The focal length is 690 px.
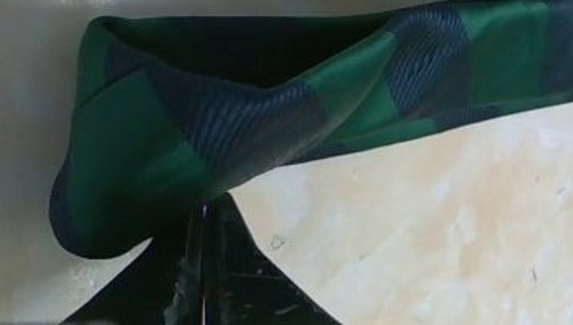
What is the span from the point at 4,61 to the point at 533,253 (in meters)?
0.202

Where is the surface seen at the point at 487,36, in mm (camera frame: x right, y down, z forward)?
(52, -33, 186)

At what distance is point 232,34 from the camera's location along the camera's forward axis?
0.468 feet

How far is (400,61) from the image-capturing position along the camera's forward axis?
165 millimetres

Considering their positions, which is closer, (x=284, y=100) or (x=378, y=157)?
(x=284, y=100)

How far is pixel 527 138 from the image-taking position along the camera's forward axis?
0.753 feet

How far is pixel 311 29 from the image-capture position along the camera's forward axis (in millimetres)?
156

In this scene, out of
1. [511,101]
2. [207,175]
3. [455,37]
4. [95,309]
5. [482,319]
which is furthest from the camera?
[482,319]

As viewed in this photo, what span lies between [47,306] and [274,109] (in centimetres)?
6.2

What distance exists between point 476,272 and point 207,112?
14.8 centimetres

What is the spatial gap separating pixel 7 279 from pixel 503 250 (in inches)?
6.69

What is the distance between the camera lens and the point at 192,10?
13.7 cm

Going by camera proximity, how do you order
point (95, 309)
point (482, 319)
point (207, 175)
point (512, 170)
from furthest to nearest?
1. point (482, 319)
2. point (512, 170)
3. point (207, 175)
4. point (95, 309)

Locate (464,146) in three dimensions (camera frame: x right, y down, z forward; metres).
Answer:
(0.051, -0.005, 0.210)

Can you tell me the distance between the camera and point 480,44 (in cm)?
18.5

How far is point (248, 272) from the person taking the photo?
0.101 m

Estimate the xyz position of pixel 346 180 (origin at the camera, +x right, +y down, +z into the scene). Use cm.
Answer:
(1.5, 0.4, 18.3)

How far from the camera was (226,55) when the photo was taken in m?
0.143

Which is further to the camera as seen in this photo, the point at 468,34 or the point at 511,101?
the point at 511,101

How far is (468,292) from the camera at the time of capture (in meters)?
0.239

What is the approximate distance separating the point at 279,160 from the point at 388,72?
0.039m

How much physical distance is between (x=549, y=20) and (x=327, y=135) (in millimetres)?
83

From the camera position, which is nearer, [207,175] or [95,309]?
[95,309]
